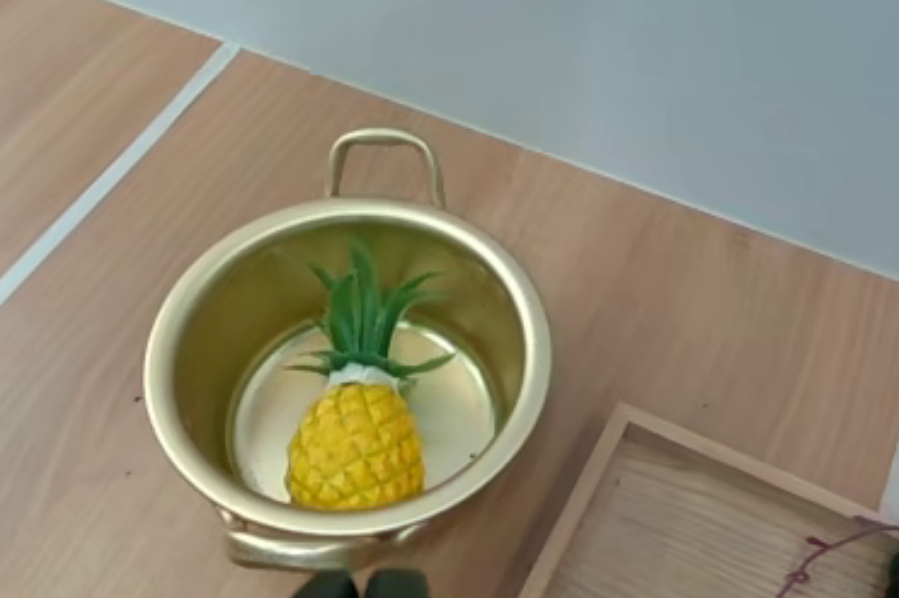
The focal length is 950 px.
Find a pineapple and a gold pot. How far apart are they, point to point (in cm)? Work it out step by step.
Pineapple: pixel (354, 453), depth: about 37.2 cm
Gold pot: pixel (226, 395), depth: about 43.7 cm
Difference across the image: about 7.0 cm
Depth difference = 43.7 - 37.2 = 6.5 cm
Straight-line distance = sqrt(difference across the image^2 + depth difference^2) = sqrt(7.0^2 + 6.5^2) = 9.6 cm
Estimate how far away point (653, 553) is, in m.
0.404
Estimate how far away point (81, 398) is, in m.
0.458
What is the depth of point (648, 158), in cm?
51.2
